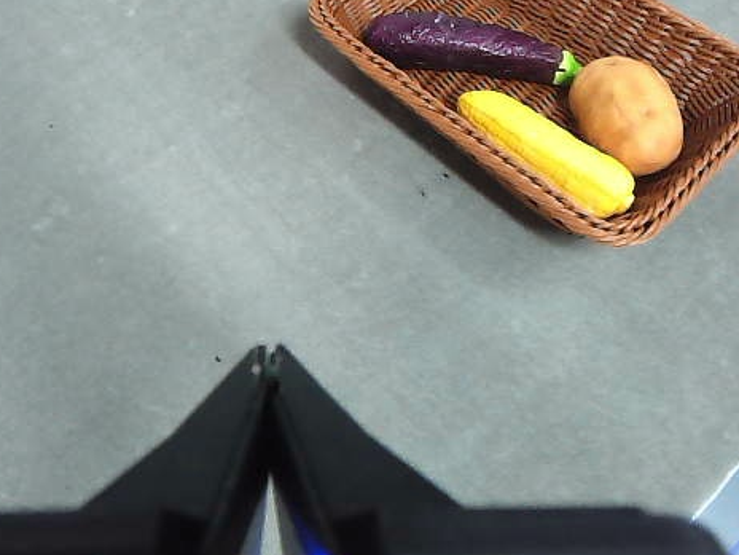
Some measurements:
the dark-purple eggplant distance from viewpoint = 0.55 m
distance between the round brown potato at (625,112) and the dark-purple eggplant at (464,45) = 0.13 m
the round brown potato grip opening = 0.09 m
